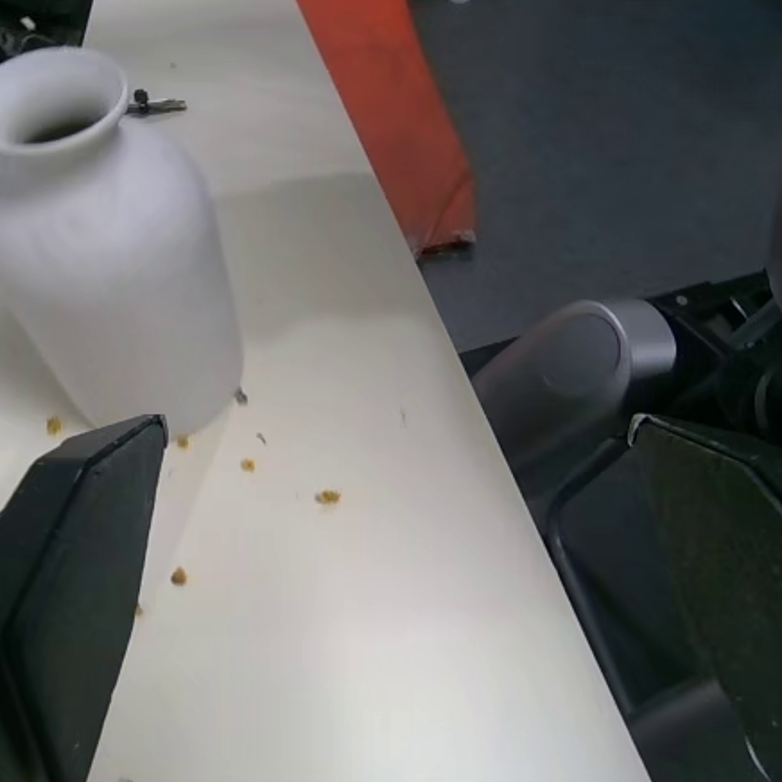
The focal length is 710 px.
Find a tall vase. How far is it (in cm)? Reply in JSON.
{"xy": [99, 241], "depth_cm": 20.3}
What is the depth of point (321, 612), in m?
0.249
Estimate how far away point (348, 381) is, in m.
0.300
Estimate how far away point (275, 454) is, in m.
0.283
